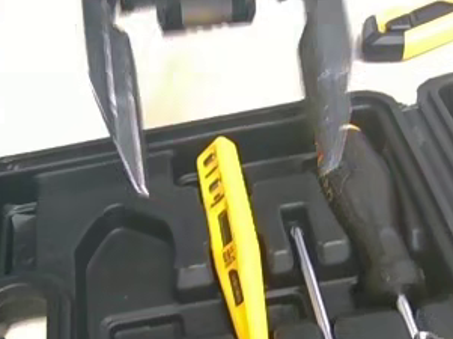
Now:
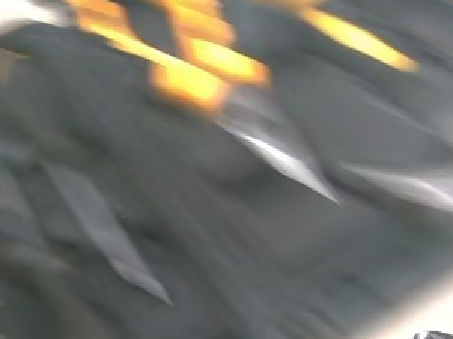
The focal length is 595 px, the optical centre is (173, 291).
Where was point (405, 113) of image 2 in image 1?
out of view
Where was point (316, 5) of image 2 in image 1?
out of view
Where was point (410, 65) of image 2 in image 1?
out of view
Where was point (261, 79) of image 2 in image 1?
out of view
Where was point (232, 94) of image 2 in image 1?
out of view
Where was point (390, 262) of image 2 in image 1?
out of view
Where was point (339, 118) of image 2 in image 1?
out of view
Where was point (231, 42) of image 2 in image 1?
out of view
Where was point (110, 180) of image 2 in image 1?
out of view
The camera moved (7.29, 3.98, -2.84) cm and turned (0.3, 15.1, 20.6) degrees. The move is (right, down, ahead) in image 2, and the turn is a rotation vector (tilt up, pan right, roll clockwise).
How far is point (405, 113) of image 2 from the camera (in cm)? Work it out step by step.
In image 1: out of view, so can't triangulate
Depth ≈ 22.9 cm
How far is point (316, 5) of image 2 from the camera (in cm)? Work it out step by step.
In image 1: out of view, so can't triangulate
Depth ≈ 27.1 cm
